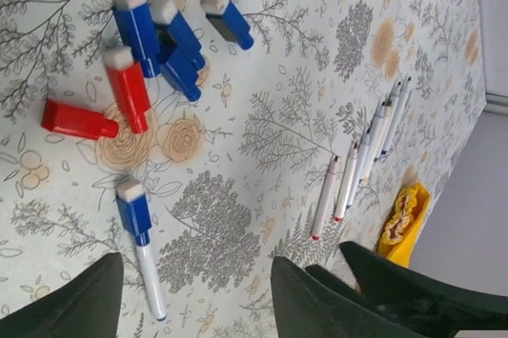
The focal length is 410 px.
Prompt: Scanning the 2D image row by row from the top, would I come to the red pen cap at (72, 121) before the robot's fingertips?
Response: Yes.

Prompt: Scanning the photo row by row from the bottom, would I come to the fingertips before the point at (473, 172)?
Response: Yes.

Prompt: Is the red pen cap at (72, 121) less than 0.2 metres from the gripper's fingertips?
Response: Yes.

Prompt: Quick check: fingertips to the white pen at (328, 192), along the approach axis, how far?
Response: About 18.8 centimetres along the axis.

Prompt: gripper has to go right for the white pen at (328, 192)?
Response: Yes.

